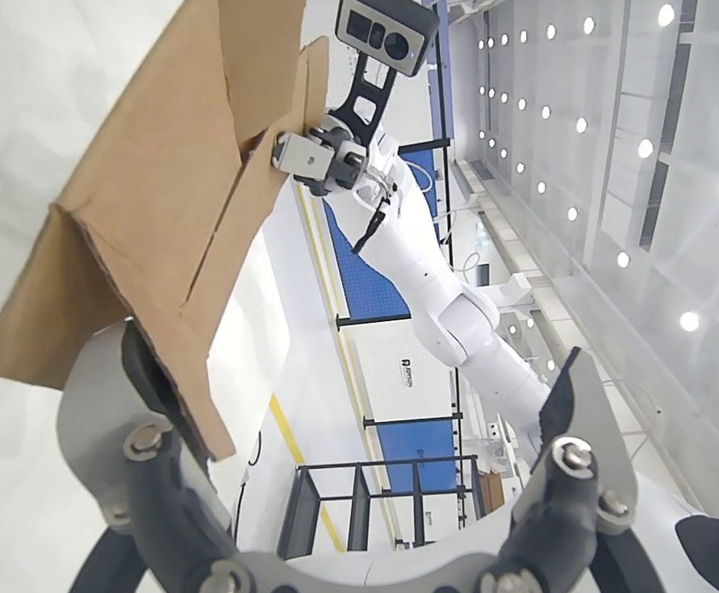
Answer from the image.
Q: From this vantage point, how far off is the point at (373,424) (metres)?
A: Approximately 4.01 m.
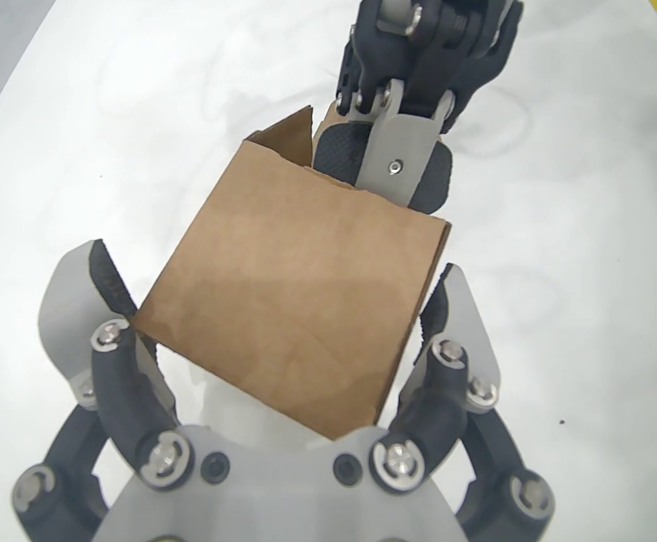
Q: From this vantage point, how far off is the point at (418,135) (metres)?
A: Approximately 0.10 m.
